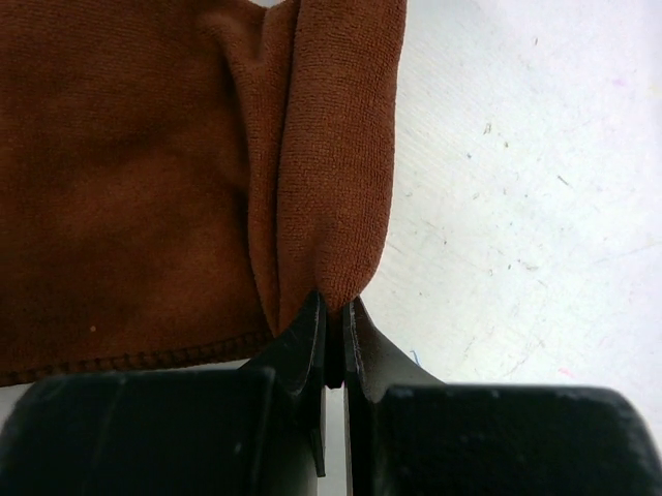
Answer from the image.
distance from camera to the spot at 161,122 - 155 mm
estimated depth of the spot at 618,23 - 259 mm
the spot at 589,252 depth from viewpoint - 252 mm
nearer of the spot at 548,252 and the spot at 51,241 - The spot at 51,241
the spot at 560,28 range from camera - 240 mm
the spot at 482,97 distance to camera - 218 mm
